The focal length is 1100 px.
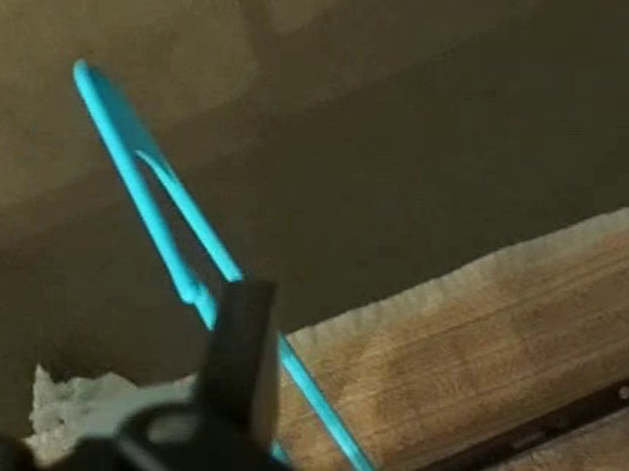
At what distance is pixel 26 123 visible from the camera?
144.3cm

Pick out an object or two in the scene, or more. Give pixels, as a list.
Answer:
- hanger (116,120)

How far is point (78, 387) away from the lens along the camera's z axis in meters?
1.393

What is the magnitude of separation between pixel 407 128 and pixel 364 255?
0.559ft

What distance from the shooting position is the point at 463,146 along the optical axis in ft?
4.516

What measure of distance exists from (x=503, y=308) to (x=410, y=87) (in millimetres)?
823

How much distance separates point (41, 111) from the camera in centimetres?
144.1

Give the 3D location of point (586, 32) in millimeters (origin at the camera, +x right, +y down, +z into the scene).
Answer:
(342, -256, 1365)

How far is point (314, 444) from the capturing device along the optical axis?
2.000 feet

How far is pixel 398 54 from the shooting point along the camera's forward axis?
1.390 m

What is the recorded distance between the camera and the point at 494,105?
1374 mm

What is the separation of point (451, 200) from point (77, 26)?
1.754ft

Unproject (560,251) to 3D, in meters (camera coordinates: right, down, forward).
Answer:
(0.135, 0.009, 0.598)

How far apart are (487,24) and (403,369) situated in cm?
86.4

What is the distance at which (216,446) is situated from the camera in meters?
0.113
